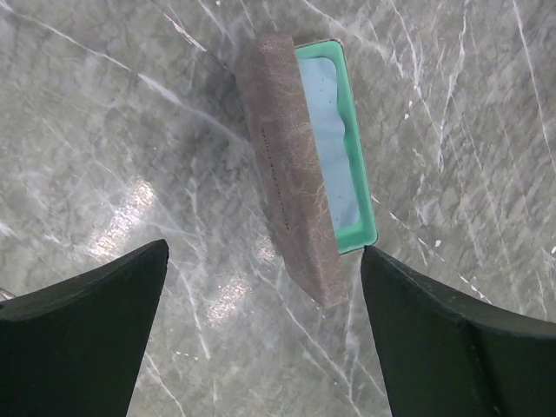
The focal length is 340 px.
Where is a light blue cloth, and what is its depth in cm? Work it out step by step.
Location: (319, 78)
Edges: (315, 59), (349, 225)
Span in the image = √((349 − 315)² + (225 − 59)²) = 169 px
True span ≈ 13.1 cm
Distance = focal length × true span / span in the image = 340 × 13.1 / 169 = 26.4 cm
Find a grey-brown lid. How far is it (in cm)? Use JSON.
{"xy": [267, 69], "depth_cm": 16.8}
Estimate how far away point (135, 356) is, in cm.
11.8
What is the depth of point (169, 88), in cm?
23.5
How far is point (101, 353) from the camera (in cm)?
9.4
